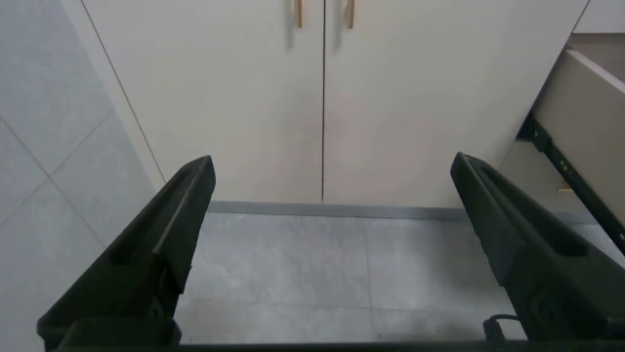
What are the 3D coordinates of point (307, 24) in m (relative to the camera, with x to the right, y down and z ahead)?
(-0.007, -0.270, 0.550)

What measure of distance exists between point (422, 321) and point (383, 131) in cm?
46.4

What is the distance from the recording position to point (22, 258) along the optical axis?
491 millimetres

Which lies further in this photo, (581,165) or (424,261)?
(424,261)

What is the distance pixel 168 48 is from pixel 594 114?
74.9 cm

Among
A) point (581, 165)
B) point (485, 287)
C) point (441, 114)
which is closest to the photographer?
point (581, 165)

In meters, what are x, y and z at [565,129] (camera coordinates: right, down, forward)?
(0.465, -0.092, 0.569)

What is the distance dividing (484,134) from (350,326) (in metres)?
0.538

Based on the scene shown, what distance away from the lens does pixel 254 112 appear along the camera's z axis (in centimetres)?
68.9

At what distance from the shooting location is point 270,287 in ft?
2.737

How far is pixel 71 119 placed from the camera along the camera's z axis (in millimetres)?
578

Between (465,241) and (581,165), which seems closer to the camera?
(581,165)

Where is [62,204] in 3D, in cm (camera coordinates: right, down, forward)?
(-44.9, 4.5, 56.5)

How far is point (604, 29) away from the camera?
0.523 meters

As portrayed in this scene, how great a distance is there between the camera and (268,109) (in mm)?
679

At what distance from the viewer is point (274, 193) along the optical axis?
2.848 ft

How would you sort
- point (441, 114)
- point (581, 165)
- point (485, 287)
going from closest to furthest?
point (581, 165), point (441, 114), point (485, 287)

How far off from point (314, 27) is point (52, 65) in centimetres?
45.4

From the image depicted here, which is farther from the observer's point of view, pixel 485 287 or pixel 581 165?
pixel 485 287

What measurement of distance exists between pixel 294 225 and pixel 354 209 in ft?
0.639

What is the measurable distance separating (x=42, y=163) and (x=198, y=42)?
1.103 feet

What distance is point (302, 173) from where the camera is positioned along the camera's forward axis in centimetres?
81.2

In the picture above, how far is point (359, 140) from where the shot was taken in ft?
2.376
